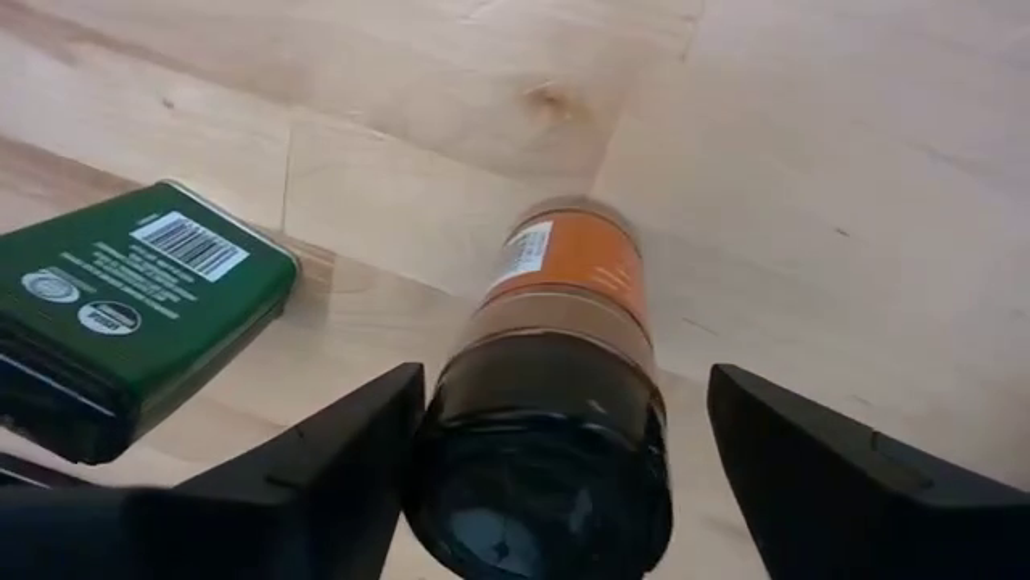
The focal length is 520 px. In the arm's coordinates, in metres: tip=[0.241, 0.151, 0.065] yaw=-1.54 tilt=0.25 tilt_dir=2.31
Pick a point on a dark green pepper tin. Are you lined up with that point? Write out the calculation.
Dark green pepper tin: pixel (137, 306)
Spot straight below the gripper: (568, 381)
Offset right in the picture ≈ -0.120 m
Offset up in the picture ≈ -0.004 m
Picture right, in the arm's axes = (cos(yaw), sin(yaw)) = (cos(-1.54), sin(-1.54)) = (0.031, -1.000)
Picture up, in the arm's axes = (-sin(yaw), cos(yaw)) = (1.000, 0.031)
Move = offset right × picture right + offset up × picture up = -0.120 × (0.031, -1.000) + (-0.004) × (1.000, 0.031) = (-0.008, 0.120) m
Target = tip + move = (0.241, 0.151) + (-0.008, 0.120) = (0.233, 0.271) m
Length of the move = √((-0.008)² + 0.120²) = 0.120 m
Lined up (within 0.02 m)? 0.120 ≥ 0.02, so no
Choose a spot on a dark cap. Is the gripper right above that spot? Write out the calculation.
Dark cap: pixel (556, 387)
Spot straight below the gripper: (568, 381)
Offset right in the picture ≈ -0.001 m
Offset up in the picture ≈ 0.016 m
Picture right, in the arm's axes = (cos(yaw), sin(yaw)) = (cos(-1.54), sin(-1.54)) = (0.031, -1.000)
Picture up, in the arm's axes = (-sin(yaw), cos(yaw)) = (1.000, 0.031)
Move = offset right × picture right + offset up × picture up = -0.001 × (0.031, -1.000) + 0.016 × (1.000, 0.031) = (0.016, 0.001) m
Target = tip + move = (0.241, 0.151) + (0.016, 0.001) = (0.257, 0.152) m
Length of the move = √(0.016² + 0.001²) = 0.016 m
Lined up (within 0.02 m)? 0.016 < 0.02, so yes
